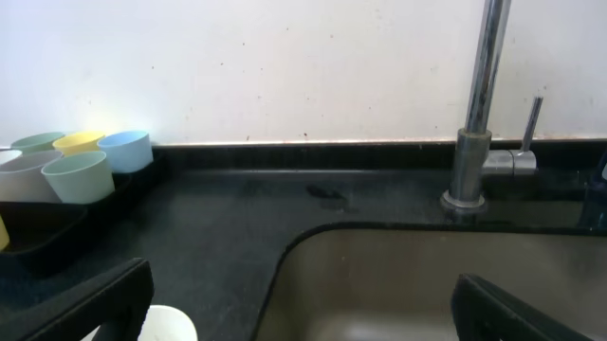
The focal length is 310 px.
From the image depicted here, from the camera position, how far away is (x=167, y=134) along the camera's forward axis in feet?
1.783

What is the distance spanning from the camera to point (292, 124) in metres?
0.492

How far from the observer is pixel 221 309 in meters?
0.287

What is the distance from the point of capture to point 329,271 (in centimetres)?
31.5

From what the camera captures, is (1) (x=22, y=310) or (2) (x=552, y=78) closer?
(1) (x=22, y=310)

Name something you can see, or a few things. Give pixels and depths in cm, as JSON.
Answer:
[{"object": "tap", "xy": [474, 123], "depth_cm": 34.6}]

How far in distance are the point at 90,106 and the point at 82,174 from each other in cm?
21.8

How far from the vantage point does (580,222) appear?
34.8 centimetres

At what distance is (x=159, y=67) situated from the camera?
0.489 metres

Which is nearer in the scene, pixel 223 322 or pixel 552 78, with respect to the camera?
pixel 223 322

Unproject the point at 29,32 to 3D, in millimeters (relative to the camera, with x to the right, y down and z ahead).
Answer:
(-445, -231, 505)

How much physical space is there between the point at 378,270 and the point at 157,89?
0.438 meters

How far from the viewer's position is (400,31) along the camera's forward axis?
40.4 centimetres

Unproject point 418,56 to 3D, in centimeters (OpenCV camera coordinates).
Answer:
(15.6, -15.7, 41.3)

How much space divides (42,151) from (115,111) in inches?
4.97

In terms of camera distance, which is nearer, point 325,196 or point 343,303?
point 343,303

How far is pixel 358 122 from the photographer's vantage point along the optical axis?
470 mm

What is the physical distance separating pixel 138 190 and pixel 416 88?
43.3cm
